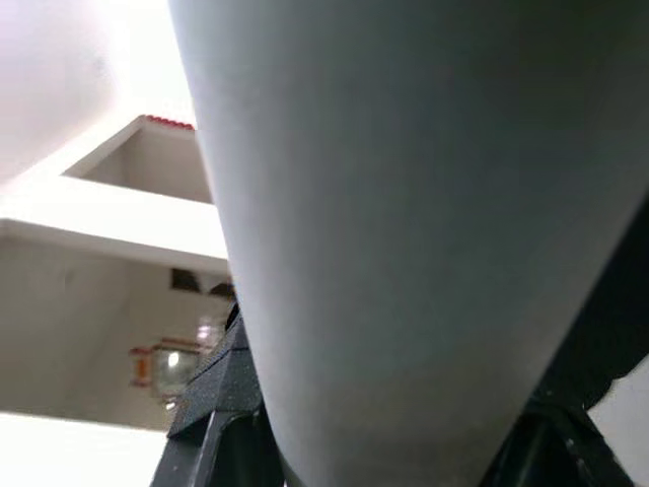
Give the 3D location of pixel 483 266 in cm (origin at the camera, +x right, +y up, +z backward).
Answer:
(3.4, -0.6, -8.8)

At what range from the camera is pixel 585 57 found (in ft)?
0.243

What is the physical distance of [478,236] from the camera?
0.278 ft

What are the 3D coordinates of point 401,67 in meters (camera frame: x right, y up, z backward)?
(0.014, 0.031, -0.075)

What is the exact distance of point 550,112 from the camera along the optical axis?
0.076 m

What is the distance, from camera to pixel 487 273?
89 millimetres

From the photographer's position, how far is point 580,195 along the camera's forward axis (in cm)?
8.5

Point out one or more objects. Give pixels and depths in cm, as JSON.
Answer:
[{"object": "leg", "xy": [405, 204], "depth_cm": 8.3}]

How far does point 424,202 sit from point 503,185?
15 mm

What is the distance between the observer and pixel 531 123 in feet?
0.251

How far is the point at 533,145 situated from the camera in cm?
7.8

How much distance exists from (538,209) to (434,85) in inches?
1.32

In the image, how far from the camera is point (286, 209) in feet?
0.297

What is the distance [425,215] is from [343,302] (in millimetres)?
28

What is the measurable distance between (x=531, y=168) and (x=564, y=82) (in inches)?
0.63
